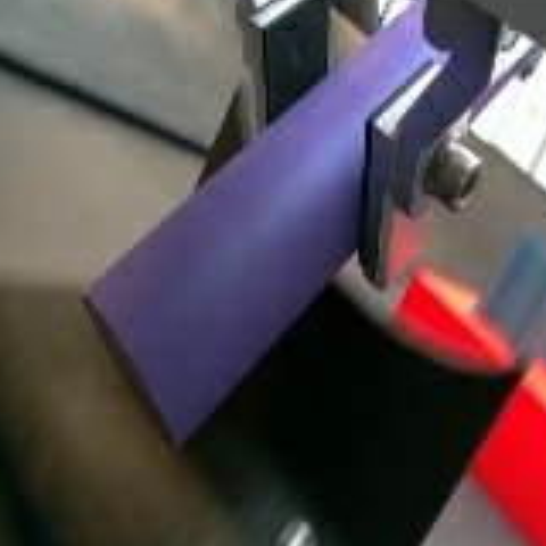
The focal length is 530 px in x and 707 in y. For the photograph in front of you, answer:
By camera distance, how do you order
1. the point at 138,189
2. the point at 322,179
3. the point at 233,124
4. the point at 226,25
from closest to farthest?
1. the point at 322,179
2. the point at 233,124
3. the point at 138,189
4. the point at 226,25

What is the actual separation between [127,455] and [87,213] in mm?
127

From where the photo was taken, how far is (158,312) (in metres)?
0.106

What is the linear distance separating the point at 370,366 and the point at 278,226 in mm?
57

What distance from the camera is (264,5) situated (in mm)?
134

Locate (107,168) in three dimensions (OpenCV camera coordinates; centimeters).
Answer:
(-8.8, -4.2, 29.5)

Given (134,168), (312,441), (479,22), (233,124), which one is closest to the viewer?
(479,22)

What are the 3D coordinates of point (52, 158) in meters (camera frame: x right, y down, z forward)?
(-0.104, -0.041, 0.264)

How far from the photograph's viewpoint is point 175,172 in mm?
363

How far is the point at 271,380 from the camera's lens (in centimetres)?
17.5

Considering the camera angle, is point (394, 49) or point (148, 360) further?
point (394, 49)

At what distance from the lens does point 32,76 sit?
1.060 ft

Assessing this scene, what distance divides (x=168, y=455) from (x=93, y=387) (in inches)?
0.99

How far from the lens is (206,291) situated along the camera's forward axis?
109 mm

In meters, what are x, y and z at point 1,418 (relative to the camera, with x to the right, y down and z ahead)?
(-0.064, 0.026, 0.129)

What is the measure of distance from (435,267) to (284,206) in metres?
0.486

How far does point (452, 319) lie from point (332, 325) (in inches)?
6.47

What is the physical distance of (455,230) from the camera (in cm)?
57.0

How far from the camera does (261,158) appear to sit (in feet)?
0.401

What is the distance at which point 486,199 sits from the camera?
56.2cm

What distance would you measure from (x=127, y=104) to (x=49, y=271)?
199 mm

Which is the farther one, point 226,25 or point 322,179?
point 226,25

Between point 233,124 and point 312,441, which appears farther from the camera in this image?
point 233,124
